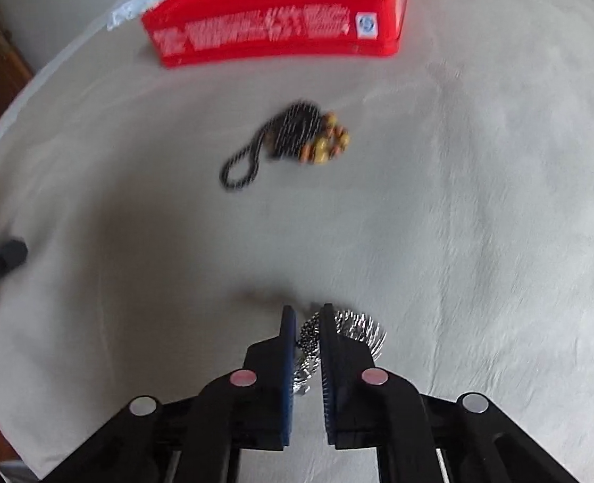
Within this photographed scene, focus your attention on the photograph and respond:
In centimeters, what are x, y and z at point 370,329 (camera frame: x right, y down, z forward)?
(3.0, 3.6, 12.9)

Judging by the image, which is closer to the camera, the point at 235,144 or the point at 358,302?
the point at 358,302

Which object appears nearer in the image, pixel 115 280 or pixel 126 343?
pixel 126 343

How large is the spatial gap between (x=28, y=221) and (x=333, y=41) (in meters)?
0.319

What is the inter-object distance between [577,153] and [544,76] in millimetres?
86

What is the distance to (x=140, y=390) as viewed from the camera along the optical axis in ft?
0.457

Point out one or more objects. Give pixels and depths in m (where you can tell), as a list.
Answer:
- silver bead chain [349, 331]
- open red tin box [280, 28]: 0.225 m
- beige bed [519, 241]: 0.132 m

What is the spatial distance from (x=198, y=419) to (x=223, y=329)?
0.084 m

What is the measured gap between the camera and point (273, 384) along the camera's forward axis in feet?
0.257

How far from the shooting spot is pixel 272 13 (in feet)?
0.701

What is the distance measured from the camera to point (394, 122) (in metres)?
0.183

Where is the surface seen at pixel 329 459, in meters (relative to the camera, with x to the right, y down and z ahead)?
(0.013, 0.088, 0.110)

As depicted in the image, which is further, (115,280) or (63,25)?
(63,25)

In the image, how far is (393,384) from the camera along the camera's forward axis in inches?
2.93

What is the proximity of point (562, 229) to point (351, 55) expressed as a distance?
0.199m

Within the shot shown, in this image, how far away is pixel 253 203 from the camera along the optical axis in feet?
0.579

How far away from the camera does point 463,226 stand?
0.143 metres

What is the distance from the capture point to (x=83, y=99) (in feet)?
1.075
